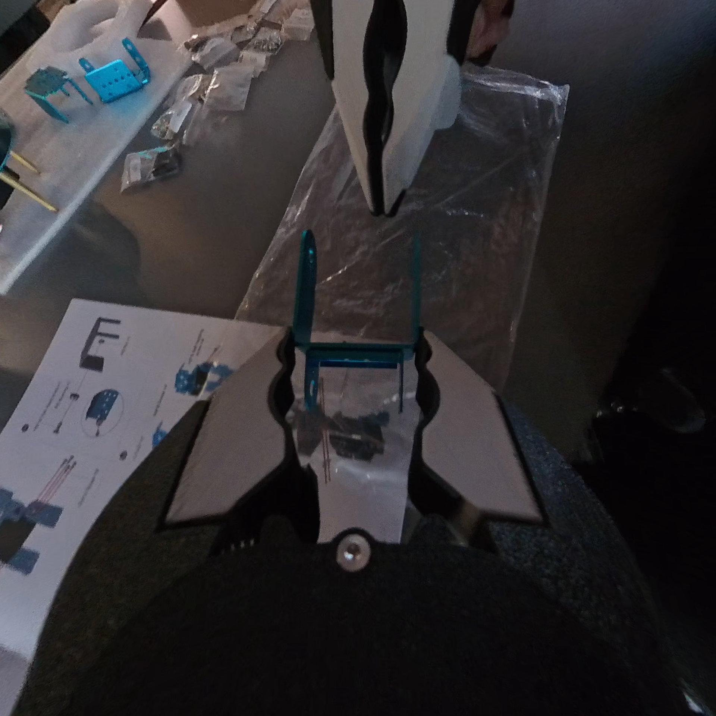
[request] How much further from the camera does the white foam tray near column 58, row 162 appear to be than the blue U-shaped metal bracket near column 310, row 294? Say it as you would aloud.
[reply] Six inches
[request] Is the distance from the camera to the surface at column 555, row 511 smaller than the distance from the camera to the printed instruction sheet near column 116, row 368? (yes/no)
[reply] Yes
[request] What's farther from the viewpoint: the surface at column 124, row 79 or the surface at column 636, row 544?
[reply] The surface at column 124, row 79
[request] What distance is there between the blue U-shaped metal bracket near column 310, row 294 and the white foam tray near column 58, row 162? Say it as you would aloud.
[reply] Fourteen inches
[request] how far away is the printed instruction sheet near column 116, row 368 from the surface at column 555, row 511
Say it as you would aloud.
[reply] Ten inches
